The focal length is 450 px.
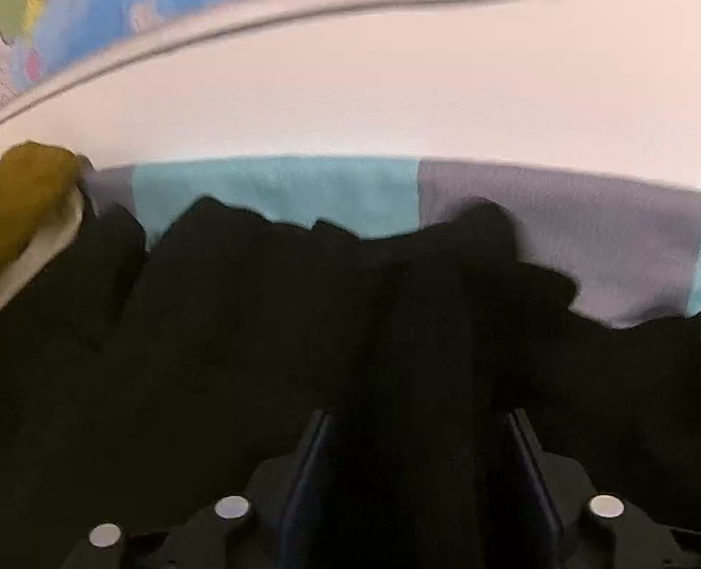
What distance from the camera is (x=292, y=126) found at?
28.6 centimetres

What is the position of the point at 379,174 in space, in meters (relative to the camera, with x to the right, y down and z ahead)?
(0.016, -0.066, 0.262)

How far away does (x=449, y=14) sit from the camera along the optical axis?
0.20 meters

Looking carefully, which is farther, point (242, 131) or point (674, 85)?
point (242, 131)

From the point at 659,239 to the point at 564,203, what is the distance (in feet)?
0.19

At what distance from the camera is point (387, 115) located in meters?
0.25

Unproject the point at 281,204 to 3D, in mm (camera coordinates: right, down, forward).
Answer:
(-48, -54, 302)

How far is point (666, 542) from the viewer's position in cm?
5.4

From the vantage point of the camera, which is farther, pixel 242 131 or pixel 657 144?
pixel 242 131

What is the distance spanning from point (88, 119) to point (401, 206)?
0.886 feet

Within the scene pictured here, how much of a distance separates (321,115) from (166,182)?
0.14m

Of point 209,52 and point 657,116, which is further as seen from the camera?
point 209,52

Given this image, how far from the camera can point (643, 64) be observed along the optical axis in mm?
173

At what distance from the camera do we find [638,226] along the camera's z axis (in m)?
0.20

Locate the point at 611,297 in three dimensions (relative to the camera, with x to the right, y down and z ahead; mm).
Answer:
(143, 6, 219)

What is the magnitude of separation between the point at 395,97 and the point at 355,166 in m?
0.05

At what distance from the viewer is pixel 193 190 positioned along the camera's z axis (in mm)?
328

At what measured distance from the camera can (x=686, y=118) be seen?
177mm

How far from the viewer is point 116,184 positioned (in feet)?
1.12

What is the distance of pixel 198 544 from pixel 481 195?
222 mm

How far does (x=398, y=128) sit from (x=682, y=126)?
163 mm
